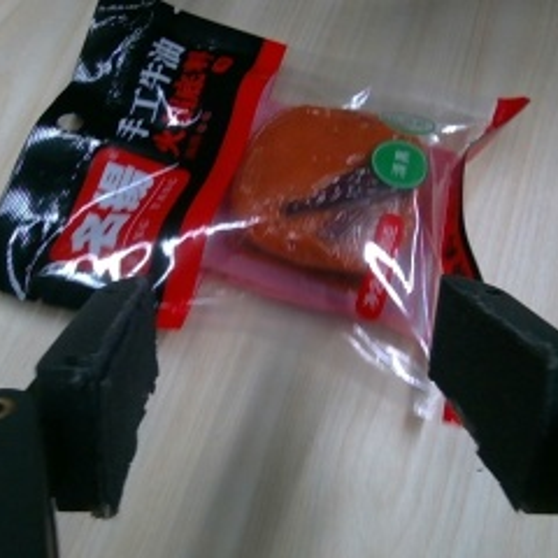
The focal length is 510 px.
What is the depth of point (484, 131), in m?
0.19
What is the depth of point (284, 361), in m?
0.15
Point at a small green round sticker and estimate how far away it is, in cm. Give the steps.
Pixel: (398, 166)
Opposite edges: (370, 165), (426, 165)
Size in the image = 426 - 370 = 56 px
Actual size ~ 1.8 cm
Depth = focal length * actual size / size in the image = 510 * 1.8 / 56 = 16.4 cm
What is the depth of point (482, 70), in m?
0.20
